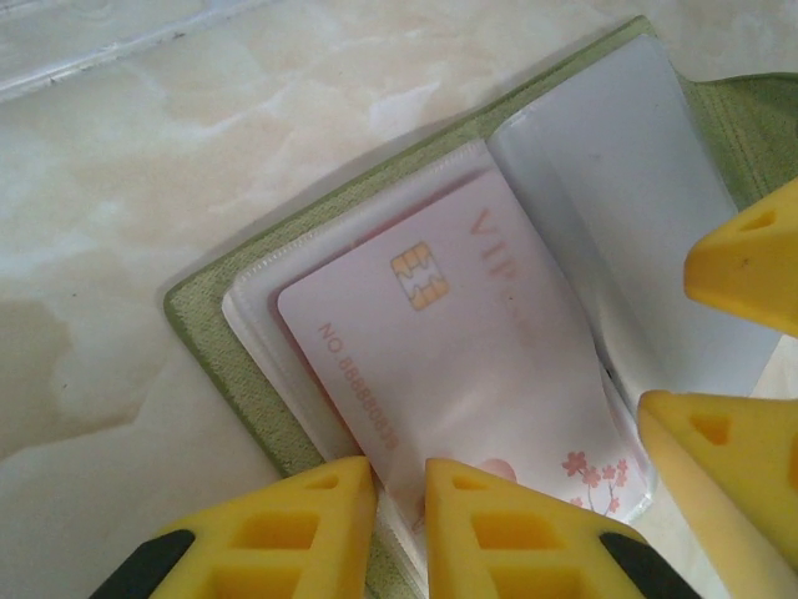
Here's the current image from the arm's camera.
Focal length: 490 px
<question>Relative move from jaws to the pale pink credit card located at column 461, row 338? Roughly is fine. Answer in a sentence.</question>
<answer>You'd move 13 millimetres to the right, 22 millimetres up and 17 millimetres forward.</answer>
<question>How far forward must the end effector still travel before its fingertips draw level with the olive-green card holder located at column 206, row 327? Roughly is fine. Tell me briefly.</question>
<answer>8 millimetres more.</answer>
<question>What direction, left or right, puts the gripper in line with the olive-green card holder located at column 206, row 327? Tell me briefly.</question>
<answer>left</answer>
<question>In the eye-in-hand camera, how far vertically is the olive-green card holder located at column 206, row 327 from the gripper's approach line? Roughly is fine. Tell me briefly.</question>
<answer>Offset is 30 millimetres up.</answer>
